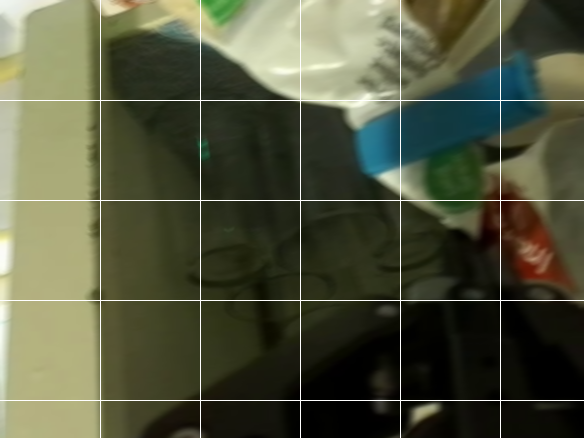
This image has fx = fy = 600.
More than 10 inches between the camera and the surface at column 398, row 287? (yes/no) Yes
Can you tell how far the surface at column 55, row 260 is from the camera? Around 12.1 inches
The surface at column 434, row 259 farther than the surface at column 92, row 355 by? Around 8.2 inches
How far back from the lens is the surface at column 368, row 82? Around 5.6 inches
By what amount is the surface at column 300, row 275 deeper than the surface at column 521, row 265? Around 12.5 inches
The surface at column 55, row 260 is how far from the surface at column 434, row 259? Around 11.5 inches
